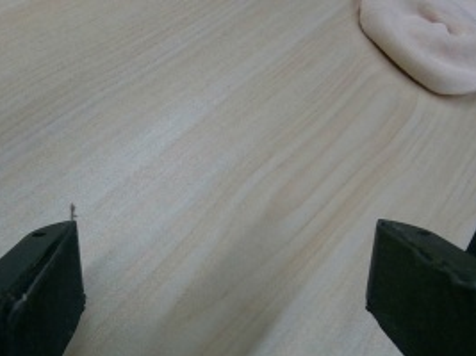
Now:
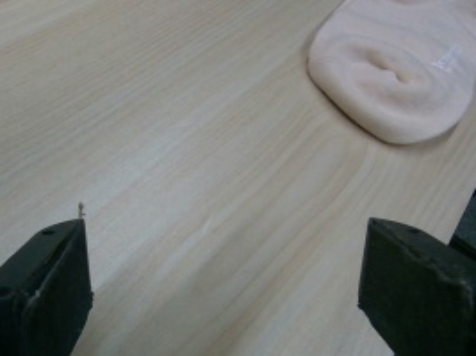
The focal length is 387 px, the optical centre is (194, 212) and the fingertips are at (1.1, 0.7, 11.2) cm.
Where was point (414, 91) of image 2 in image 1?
[465, 43]
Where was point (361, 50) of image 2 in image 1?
[413, 3]
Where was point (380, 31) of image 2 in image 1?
out of view
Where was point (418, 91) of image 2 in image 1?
[468, 43]
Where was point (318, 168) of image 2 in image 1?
[372, 114]
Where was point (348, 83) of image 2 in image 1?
[401, 34]
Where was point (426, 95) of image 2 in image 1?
out of view
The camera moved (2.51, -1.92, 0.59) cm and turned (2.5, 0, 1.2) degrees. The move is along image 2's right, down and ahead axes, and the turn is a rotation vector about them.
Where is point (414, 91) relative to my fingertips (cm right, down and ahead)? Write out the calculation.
Same point in image 1: (465, 43)
Lens distortion: small
Corrected for the turn = (465, 43) rotated by (-2.5, 0, -1.2) degrees = (457, 57)
Shift in x = 457 - 414 = 43 px
Pixels from centre = 457 - 194 = 263 px
Depth = (focal length * move right - pixels from centre * move ahead) / shift = (387 * 2.51 - 263 * 0.59) / 43 = (971.37 - 155.17) / 43 = 816.2 / 43 = 19.0 cm
Right of the camera = (x - centre x) * depth / focal length = (414 - 194) * 19.0 / 387 = 10.8 cm
Down from the camera = (y - centre y) * depth / focal length = (91 - 212) * 19.0 / 387 = -5.9 cm
From the fingertips = (right, down, depth) - fingertips = (10.8, -5.9, 19.0) - (1.1, 0.7, 11.2) = (9.7, -6.6, 7.8) cm
Is that point where the fingertips would close? no
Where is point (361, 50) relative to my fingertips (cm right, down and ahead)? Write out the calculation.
Same point in image 1: (413, 3)
Lens distortion: small
Corrected for the turn = (413, 3) rotated by (-2.5, 0, -1.2) degrees = (404, 20)
Shift in x = 404 - 361 = 43 px
Pixels from centre = 404 - 194 = 210 px
Depth = (focal length * move right - pixels from centre * move ahead) / shift = (387 * 2.51 - 210 * 0.59) / 43 = (971.37 - 123.9) / 43 = 847.47 / 43 = 19.7 cm
Right of the camera = (x - centre x) * depth / focal length = (361 - 194) * 19.7 / 387 = 8.5 cm
Down from the camera = (y - centre y) * depth / focal length = (50 - 212) * 19.7 / 387 = -8.2 cm
From the fingertips = (right, down, depth) - fingertips = (8.5, -8.2, 19.7) - (1.1, 0.7, 11.2) = (7.4, -8.9, 8.5) cm
Is that point where the fingertips would close? no
